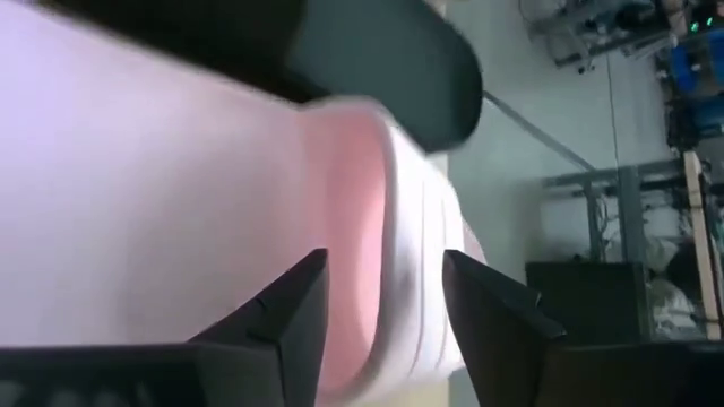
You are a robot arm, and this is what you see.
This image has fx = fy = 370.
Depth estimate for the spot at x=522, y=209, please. The spot at x=522, y=209 sits about 2302 millimetres away.
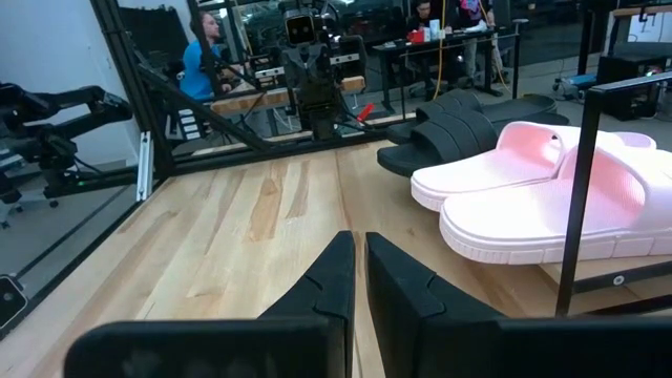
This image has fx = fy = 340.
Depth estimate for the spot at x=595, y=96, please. The spot at x=595, y=96 sits about 192 millimetres away.
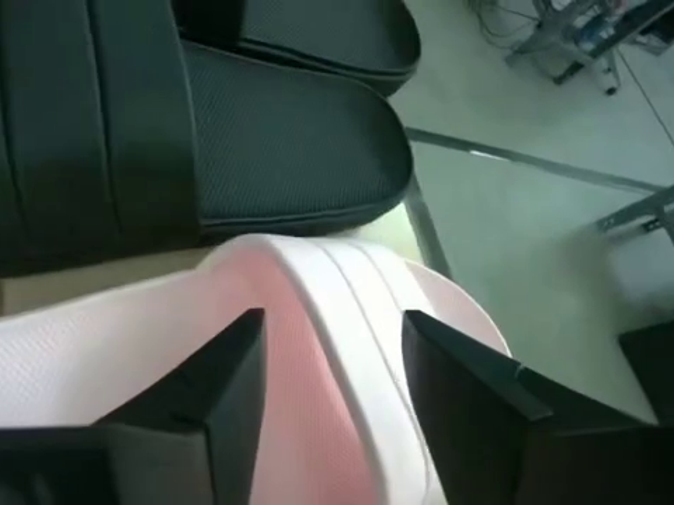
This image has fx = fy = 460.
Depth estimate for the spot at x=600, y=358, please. The spot at x=600, y=358 sits about 2037 millimetres away.
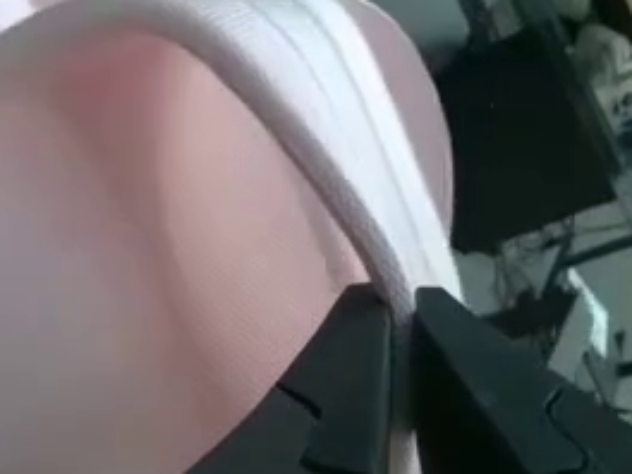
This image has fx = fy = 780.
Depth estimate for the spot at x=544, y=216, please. The spot at x=544, y=216 sits about 2371 millimetres away.
